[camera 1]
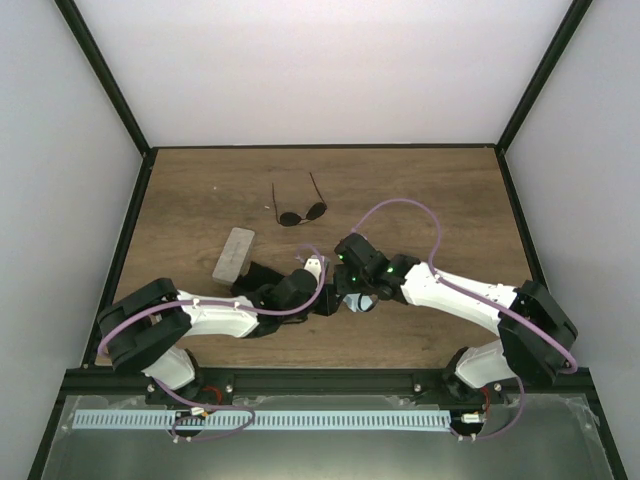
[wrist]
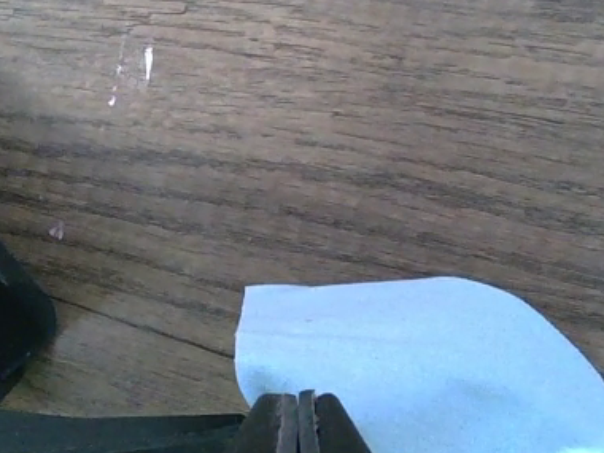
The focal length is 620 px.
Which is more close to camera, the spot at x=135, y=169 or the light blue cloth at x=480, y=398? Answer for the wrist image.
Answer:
The light blue cloth at x=480, y=398.
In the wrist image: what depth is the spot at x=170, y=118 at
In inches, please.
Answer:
7.7 inches.
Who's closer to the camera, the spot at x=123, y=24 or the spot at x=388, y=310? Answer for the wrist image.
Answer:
The spot at x=388, y=310.
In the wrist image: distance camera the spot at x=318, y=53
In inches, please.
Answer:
7.2 inches.
